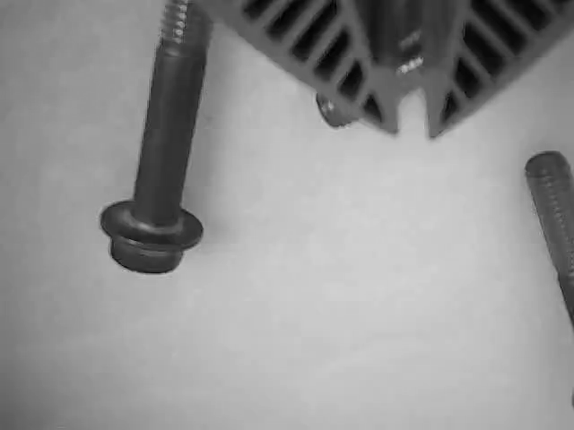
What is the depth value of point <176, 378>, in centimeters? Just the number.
15.5
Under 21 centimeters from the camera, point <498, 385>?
Yes
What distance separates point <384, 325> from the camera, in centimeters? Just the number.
14.9
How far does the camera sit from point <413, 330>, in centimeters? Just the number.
14.8
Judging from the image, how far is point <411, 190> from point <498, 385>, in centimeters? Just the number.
7.6
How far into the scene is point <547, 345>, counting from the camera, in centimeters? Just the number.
14.3
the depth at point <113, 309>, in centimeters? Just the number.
15.8
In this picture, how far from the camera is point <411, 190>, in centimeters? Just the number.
14.6
